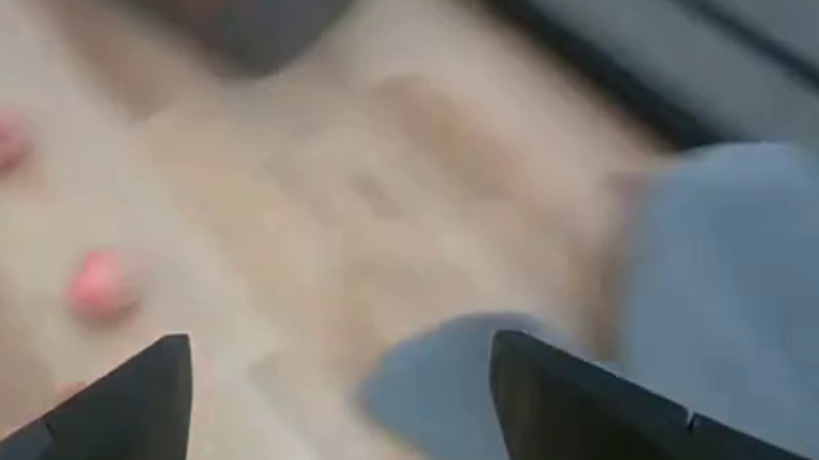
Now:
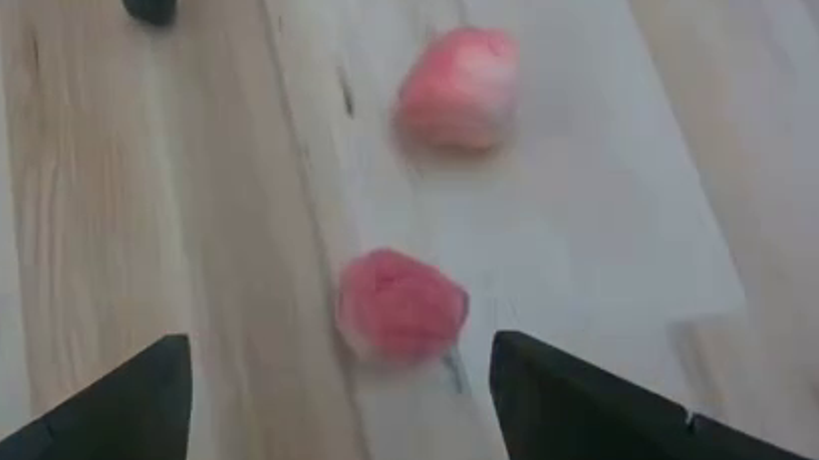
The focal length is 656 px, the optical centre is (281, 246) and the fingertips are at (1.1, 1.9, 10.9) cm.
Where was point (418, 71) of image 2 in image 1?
[76, 281]
